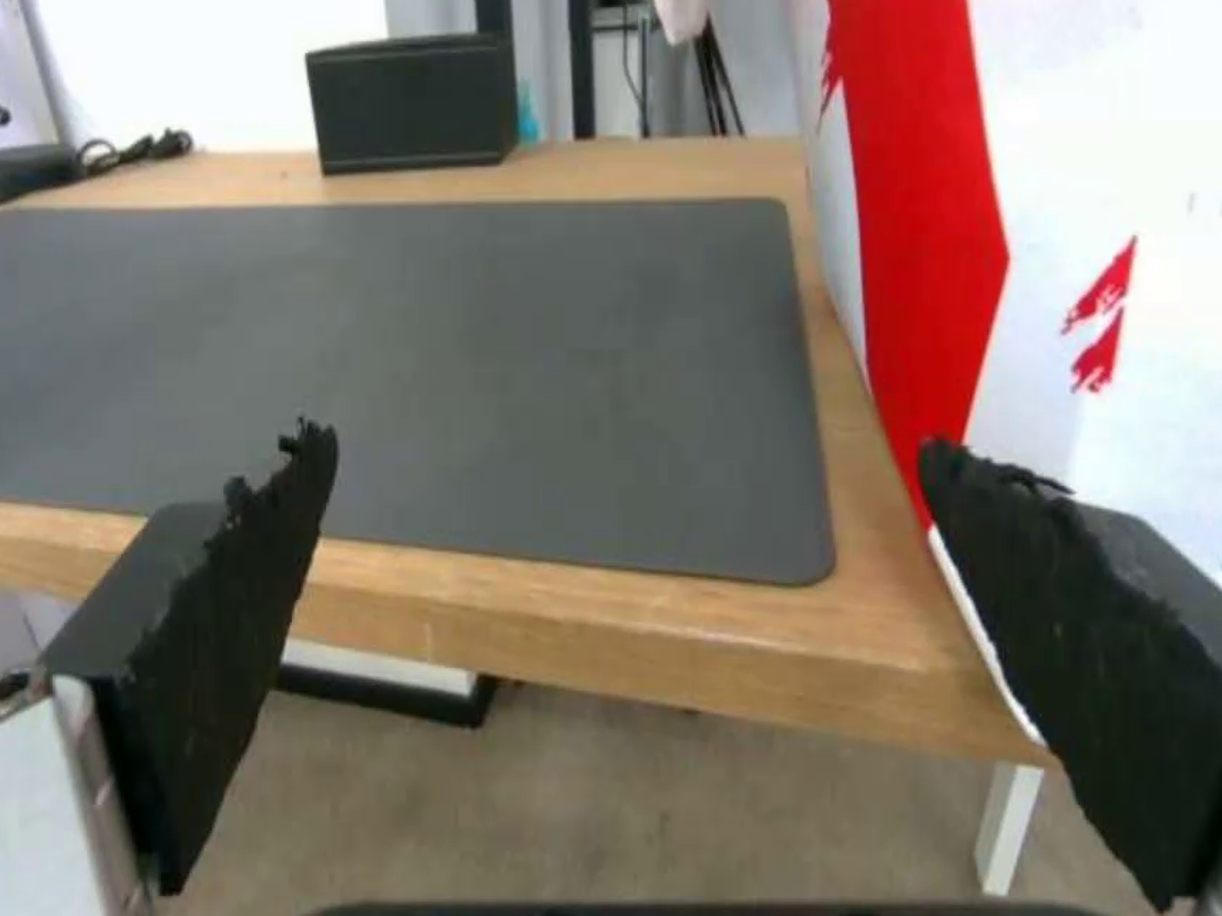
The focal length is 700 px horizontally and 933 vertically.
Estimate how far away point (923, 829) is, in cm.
105.5
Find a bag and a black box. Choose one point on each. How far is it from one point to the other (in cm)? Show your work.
Bag: pixel (1063, 225), depth ≈ 14.9 cm
Black box: pixel (413, 100), depth ≈ 72.3 cm
Difference across the image ≈ 36.4 cm
Depth difference = 72.3 − 14.9 = 57.4 cm
Distance = √(difference across the image² + depth difference²) = √(36.4² + 57.4²) = 68.0 cm
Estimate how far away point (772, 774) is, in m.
1.132
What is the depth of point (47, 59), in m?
0.979
